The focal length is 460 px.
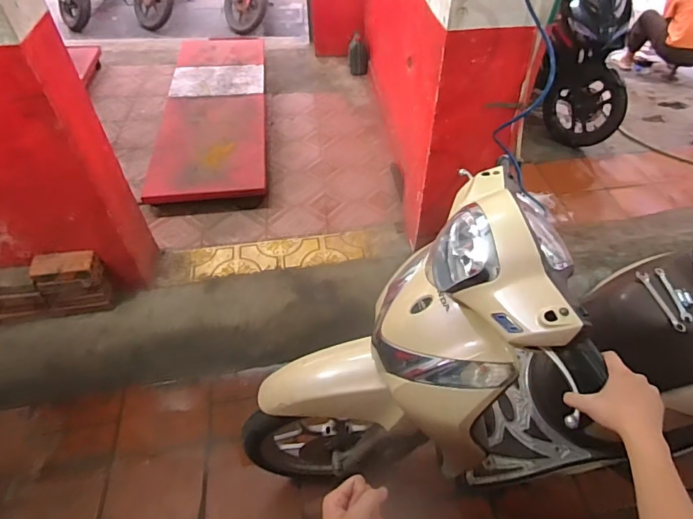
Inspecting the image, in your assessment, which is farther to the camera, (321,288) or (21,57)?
(321,288)

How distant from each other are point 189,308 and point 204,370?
25.0 cm

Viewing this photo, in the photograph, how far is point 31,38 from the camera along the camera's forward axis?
129.4 centimetres

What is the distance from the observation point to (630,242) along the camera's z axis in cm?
203.8

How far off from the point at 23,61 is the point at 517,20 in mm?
1389

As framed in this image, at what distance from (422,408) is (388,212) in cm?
139.2

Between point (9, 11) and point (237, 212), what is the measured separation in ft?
4.11

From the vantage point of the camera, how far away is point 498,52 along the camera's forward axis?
1390 mm

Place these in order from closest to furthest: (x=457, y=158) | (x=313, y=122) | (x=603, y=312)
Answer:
(x=603, y=312) → (x=457, y=158) → (x=313, y=122)

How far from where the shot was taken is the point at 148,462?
63.06 inches

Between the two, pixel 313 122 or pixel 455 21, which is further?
pixel 313 122

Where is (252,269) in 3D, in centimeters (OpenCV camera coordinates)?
(-41.1, 3.9, 207.1)

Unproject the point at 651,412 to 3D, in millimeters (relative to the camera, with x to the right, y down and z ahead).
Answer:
(415, 207, 600)

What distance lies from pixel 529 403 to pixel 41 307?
5.979ft

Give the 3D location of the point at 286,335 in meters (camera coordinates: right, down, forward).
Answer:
(-0.238, 0.305, 1.901)

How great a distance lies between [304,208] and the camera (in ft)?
7.56

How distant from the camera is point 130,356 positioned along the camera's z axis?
1.86 m

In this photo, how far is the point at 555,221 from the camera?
236.8 cm

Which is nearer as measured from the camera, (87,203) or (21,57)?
(21,57)

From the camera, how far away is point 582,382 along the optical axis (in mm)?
674

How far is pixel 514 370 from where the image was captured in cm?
81.9

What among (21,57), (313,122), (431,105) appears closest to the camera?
(21,57)

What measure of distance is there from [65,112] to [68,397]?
1043mm
